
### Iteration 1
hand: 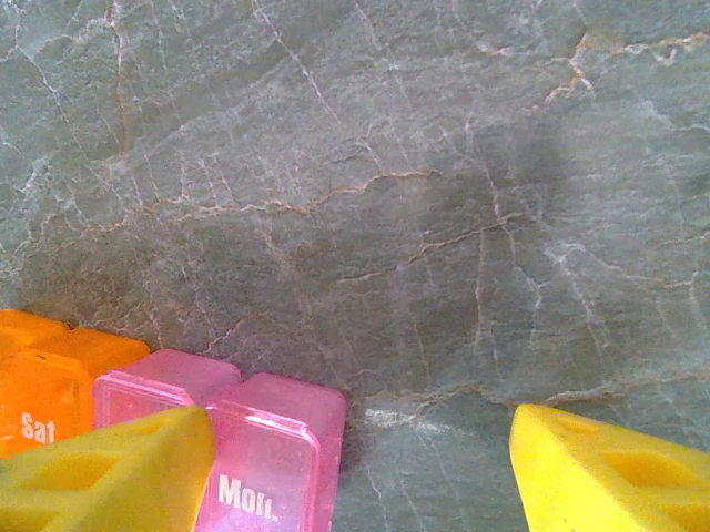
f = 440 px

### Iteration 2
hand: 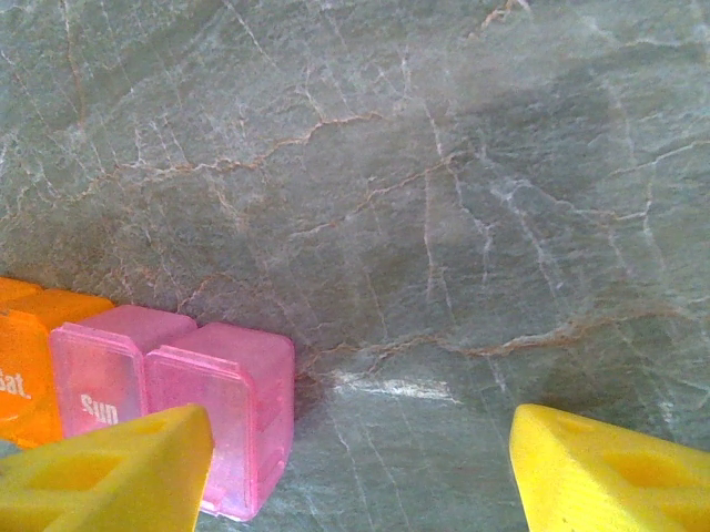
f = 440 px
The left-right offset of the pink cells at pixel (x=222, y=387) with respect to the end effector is 3.0 centimetres to the left.
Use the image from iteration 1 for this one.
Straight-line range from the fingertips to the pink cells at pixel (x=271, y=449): 1.9 centimetres.
